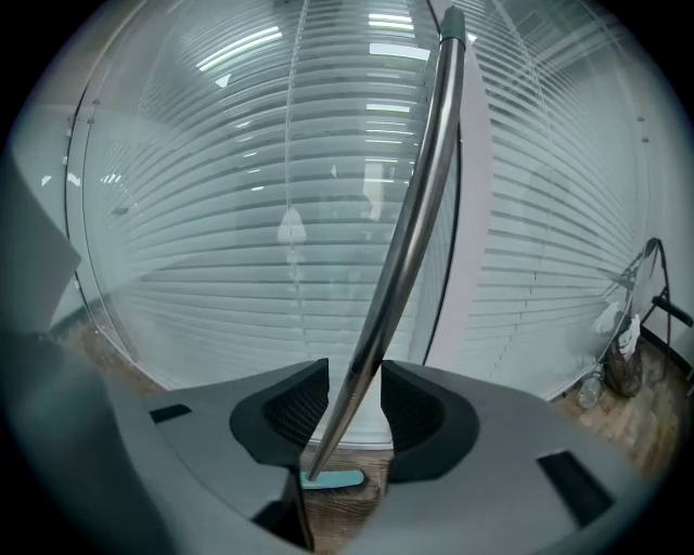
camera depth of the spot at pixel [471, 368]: 238 mm
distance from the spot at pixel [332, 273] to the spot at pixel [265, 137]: 186 mm
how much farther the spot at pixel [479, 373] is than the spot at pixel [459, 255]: 78 mm
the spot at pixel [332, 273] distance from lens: 201 mm
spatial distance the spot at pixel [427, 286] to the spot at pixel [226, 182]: 292 mm
